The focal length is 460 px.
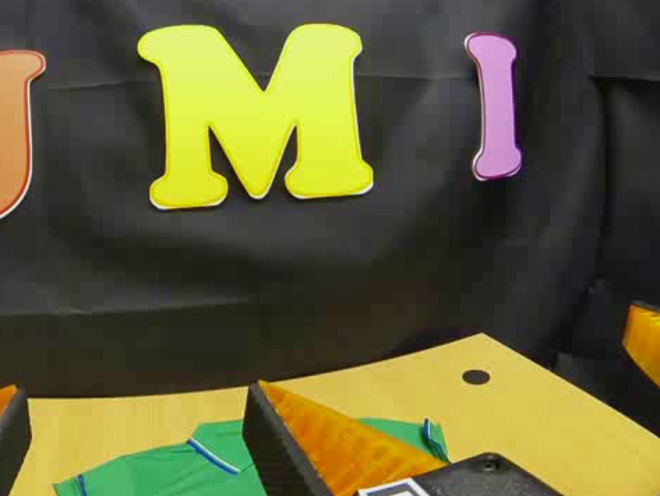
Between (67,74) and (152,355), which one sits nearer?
(67,74)

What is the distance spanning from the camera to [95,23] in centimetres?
48.9

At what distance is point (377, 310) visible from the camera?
75.5 cm

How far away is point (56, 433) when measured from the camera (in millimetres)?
494

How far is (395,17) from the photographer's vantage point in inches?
26.54

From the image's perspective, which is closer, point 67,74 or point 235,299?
point 67,74

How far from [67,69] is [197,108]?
0.196m

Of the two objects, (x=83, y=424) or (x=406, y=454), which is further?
(x=83, y=424)

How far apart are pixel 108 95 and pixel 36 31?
0.161 meters

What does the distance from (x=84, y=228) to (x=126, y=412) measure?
0.324 metres

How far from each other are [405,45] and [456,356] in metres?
0.619

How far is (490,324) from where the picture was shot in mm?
854

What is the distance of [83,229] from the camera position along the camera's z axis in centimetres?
52.9

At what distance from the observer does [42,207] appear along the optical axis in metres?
0.502

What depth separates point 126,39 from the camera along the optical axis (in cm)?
50.8

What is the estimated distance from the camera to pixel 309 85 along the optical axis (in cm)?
62.0

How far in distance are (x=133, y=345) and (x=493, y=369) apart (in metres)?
0.631

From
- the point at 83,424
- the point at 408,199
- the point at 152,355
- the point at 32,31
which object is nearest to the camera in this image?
the point at 32,31

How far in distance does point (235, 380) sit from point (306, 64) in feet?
1.845

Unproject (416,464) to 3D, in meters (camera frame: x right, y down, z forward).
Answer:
(0.028, 0.061, 0.103)

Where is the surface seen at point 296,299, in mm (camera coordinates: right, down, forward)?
(-49, 88, 679)

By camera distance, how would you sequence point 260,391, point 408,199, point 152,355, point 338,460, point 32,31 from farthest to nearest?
point 408,199 → point 152,355 → point 32,31 → point 260,391 → point 338,460

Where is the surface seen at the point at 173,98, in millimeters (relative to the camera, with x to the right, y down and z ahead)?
(-200, -231, 546)
